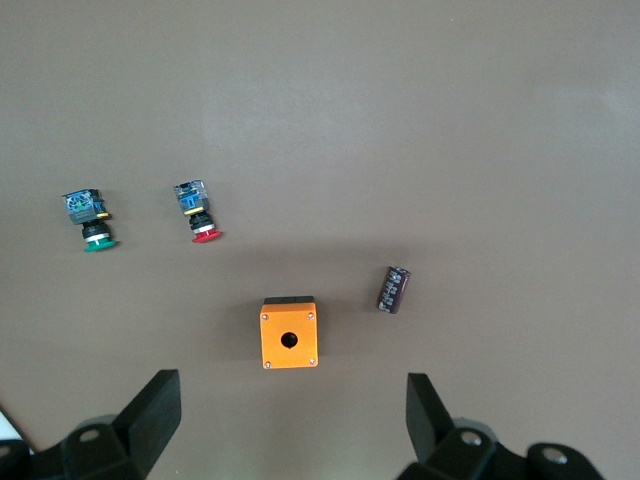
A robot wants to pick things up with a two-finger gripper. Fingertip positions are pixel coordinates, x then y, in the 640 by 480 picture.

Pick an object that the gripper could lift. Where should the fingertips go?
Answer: [[74, 189], [104, 252]]

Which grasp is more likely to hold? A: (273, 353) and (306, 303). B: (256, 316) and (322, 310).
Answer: B

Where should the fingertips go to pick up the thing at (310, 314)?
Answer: [[256, 332], [322, 328]]

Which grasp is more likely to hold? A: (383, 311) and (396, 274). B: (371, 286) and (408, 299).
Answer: B

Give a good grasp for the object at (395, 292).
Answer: [[377, 283], [406, 292]]

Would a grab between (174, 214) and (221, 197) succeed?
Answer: Yes

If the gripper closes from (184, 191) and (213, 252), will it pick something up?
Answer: No

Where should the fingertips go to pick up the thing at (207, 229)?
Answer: [[182, 217], [217, 204]]

